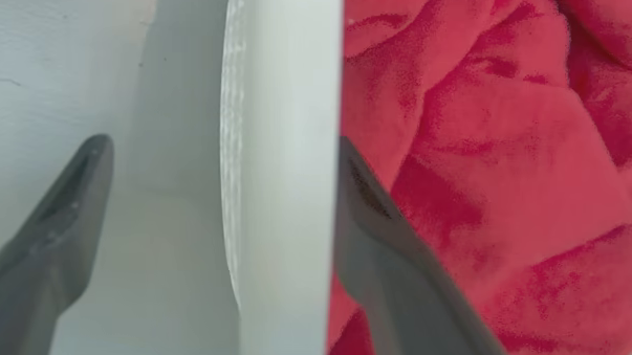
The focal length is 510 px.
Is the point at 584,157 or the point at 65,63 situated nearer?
the point at 584,157

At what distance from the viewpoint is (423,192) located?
0.395 ft

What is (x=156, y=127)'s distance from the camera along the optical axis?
0.19 meters

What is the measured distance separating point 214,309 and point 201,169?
0.195ft

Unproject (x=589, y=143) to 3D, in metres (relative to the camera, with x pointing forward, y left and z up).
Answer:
(0.124, -0.059, 0.008)

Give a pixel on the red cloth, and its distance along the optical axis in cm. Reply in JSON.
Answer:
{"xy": [484, 102], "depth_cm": 11.6}

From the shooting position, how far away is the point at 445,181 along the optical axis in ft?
0.39

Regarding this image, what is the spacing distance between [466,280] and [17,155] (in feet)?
0.51

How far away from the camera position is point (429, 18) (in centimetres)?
10.8

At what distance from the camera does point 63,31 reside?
0.579 ft

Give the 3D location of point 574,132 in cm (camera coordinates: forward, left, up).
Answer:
(12.1, -5.5, 1.0)

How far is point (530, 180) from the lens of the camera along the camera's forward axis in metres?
0.12

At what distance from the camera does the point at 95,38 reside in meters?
0.18

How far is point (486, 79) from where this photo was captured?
0.381 feet

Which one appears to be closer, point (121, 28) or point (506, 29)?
point (506, 29)

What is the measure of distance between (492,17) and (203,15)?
0.385 feet

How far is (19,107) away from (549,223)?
170 millimetres
